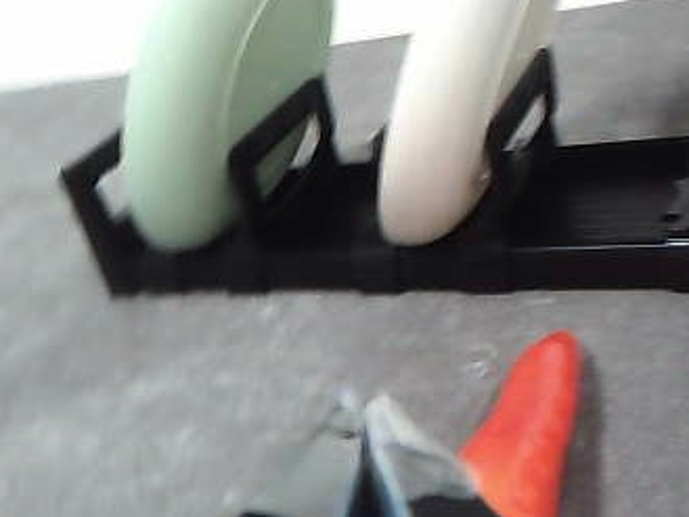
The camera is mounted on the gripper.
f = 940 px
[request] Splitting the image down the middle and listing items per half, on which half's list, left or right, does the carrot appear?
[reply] right
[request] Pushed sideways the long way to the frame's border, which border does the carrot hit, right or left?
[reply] left
